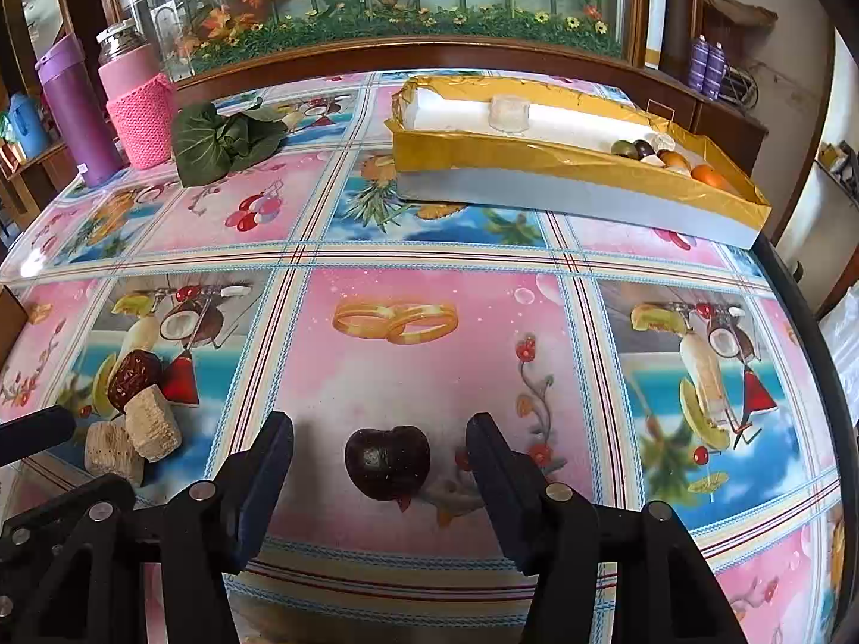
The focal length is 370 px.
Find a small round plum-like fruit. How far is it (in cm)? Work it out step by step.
Pixel: (387, 464)
Endpoints: (345, 466), (430, 462)
Size in the image = sqrt((430 - 345)^2 + (466 - 462)^2) = 85 px
True size ≈ 2.6 cm
Distance = focal length * true size / size in the image = 370 * 2.6 / 85 = 11.3 cm
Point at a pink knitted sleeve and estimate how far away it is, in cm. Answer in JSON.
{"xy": [138, 103], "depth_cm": 27.8}
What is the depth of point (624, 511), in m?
0.064
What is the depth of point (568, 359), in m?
0.138
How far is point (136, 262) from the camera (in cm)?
21.6
